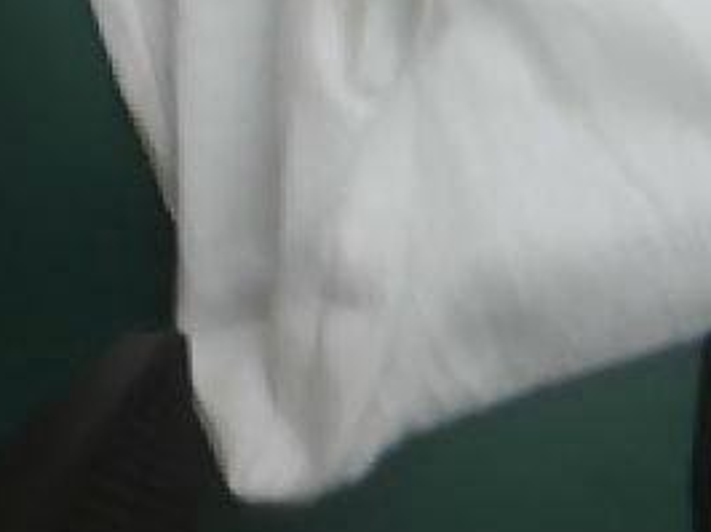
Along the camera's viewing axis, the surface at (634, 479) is 9.3 in out.
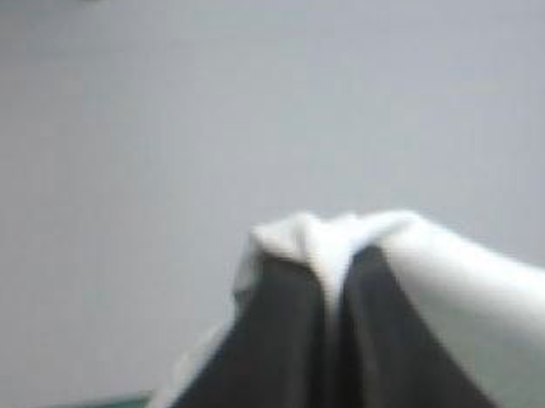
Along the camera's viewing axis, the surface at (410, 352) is 3.5 in out.
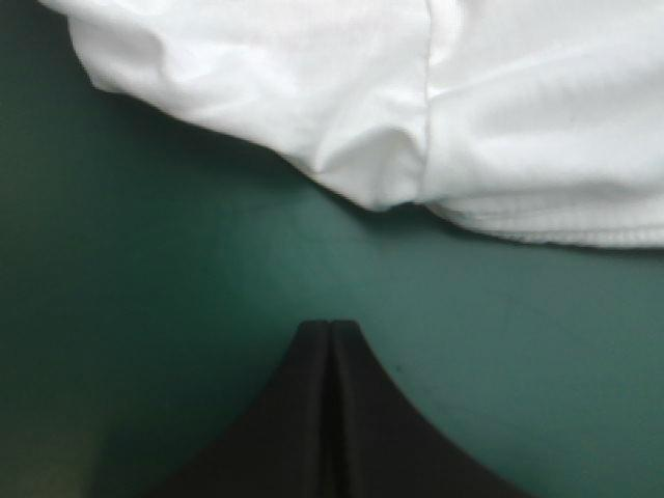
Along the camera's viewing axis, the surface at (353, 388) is 3.4 in out.
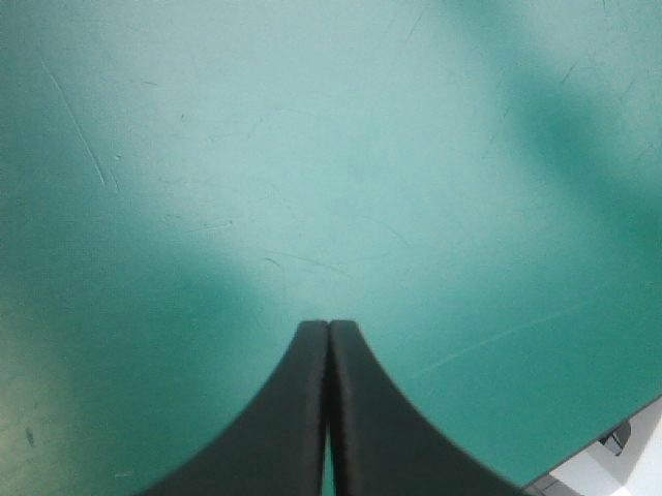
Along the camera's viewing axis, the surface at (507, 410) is 12.2 in out.
